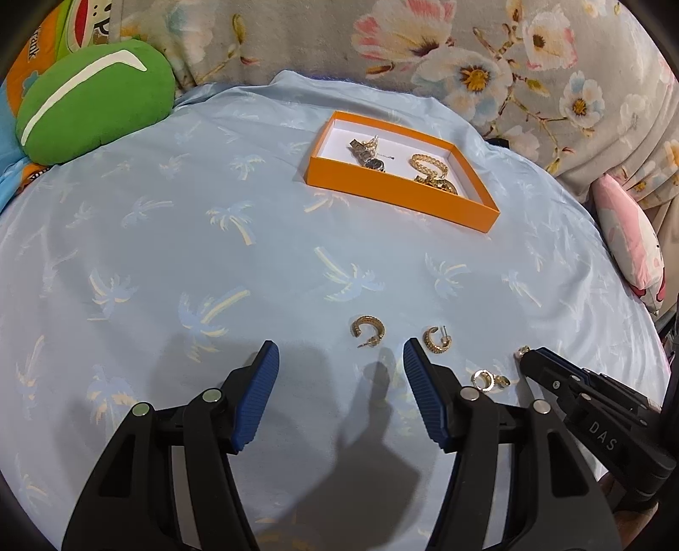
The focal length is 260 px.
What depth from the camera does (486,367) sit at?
14.4 cm

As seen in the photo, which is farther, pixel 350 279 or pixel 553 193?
pixel 553 193

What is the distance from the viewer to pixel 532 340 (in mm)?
168

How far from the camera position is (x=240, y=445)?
62mm

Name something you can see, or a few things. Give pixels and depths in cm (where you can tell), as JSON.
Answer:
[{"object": "green plush cushion", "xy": [93, 106]}, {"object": "gold chain bracelet", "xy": [428, 163]}, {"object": "pink pillow", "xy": [632, 241]}, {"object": "floral quilt", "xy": [467, 51]}, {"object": "orange tray", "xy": [398, 196], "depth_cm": 24.1}]

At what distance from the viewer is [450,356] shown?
14.6 cm

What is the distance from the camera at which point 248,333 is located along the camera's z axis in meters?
0.130

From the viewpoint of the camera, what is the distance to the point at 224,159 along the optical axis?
247 millimetres

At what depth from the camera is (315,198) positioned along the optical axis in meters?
0.227

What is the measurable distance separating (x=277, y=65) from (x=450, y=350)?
54.2 cm

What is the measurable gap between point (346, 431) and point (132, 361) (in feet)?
0.380

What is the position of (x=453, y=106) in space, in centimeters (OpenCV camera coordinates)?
(24.2, -36.1, 43.4)

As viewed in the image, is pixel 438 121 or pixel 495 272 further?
pixel 438 121

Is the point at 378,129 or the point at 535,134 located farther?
the point at 535,134

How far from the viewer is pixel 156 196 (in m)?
0.190

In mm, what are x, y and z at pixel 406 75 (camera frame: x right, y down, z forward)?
(133, -397, 395)

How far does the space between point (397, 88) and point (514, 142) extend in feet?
1.076

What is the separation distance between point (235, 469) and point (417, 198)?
25.5 cm
